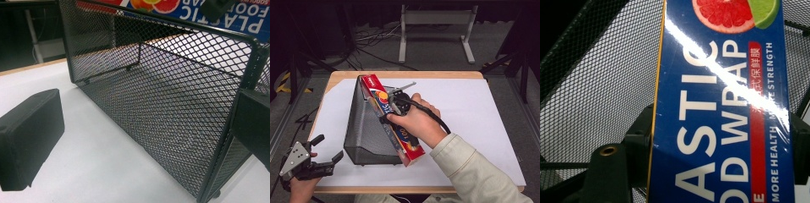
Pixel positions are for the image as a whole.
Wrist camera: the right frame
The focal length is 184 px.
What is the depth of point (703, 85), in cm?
7.2
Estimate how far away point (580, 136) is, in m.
0.290
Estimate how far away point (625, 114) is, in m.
0.284
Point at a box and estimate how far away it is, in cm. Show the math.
Pixel: (721, 110)
Edge pixels: (654, 101), (788, 101)
Apparent span = 788 - 654 = 134 px
True span ~ 5.2 cm
Distance = focal length * true span / apparent span = 184 * 5.2 / 134 = 7.1 cm
